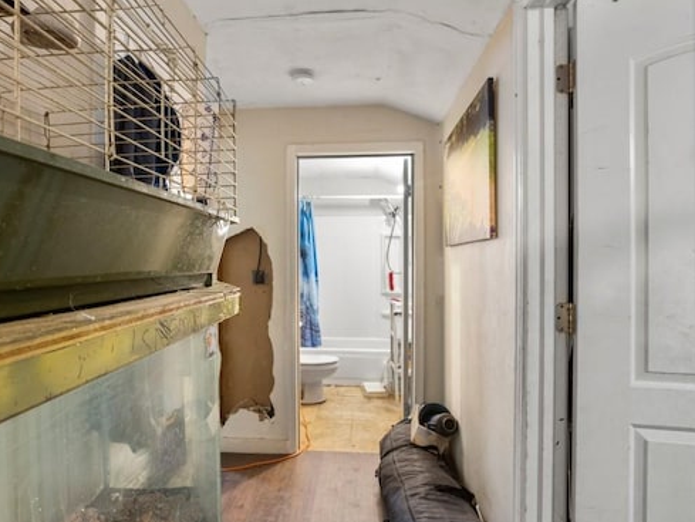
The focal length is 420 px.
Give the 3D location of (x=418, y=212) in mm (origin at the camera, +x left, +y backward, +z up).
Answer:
(-436, -2667, 301)

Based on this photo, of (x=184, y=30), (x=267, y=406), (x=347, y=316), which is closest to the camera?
(x=184, y=30)

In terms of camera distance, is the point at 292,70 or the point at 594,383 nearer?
the point at 594,383

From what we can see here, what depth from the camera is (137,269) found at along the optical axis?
2.08 ft

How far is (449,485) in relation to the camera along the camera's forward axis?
183 centimetres

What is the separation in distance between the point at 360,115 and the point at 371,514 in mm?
2227

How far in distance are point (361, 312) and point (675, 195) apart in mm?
3776

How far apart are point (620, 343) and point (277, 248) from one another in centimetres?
187

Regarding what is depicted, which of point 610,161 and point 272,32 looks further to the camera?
point 272,32

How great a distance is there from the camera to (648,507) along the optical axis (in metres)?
1.23

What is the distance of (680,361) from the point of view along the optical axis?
1219mm

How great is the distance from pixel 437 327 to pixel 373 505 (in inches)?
42.3

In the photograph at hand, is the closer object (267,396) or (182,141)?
(182,141)

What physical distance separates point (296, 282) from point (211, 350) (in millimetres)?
1489

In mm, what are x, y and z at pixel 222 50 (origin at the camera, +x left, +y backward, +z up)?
(585, -1904, 975)

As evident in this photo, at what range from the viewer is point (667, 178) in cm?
122

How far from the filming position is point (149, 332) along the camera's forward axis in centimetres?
55

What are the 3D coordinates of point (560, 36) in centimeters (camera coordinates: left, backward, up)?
(-65, -134, 69)

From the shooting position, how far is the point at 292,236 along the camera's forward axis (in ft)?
8.58

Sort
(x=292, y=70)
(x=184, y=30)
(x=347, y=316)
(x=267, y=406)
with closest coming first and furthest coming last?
(x=184, y=30)
(x=292, y=70)
(x=267, y=406)
(x=347, y=316)

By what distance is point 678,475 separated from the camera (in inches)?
47.9

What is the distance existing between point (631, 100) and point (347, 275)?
3777 millimetres

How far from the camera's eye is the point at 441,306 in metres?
2.65
